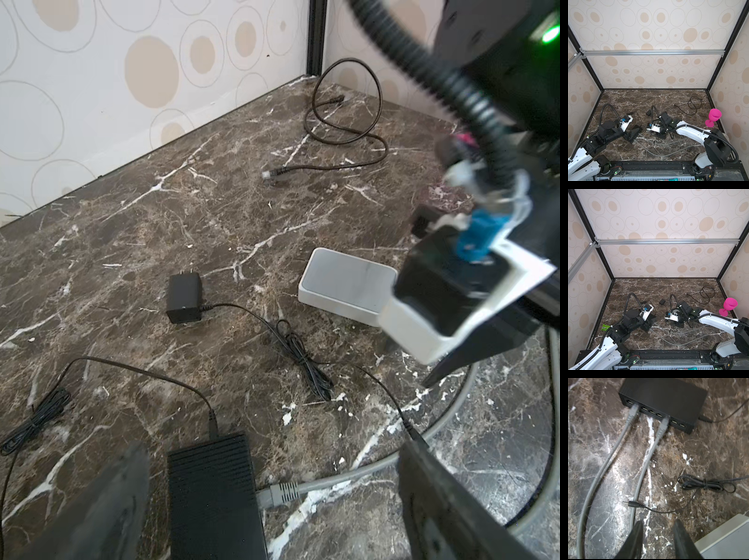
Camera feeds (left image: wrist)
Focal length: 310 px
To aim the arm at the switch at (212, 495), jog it 4.4 cm left and 15.7 cm down.
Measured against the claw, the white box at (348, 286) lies right.
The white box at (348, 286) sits 35.7 cm from the camera.
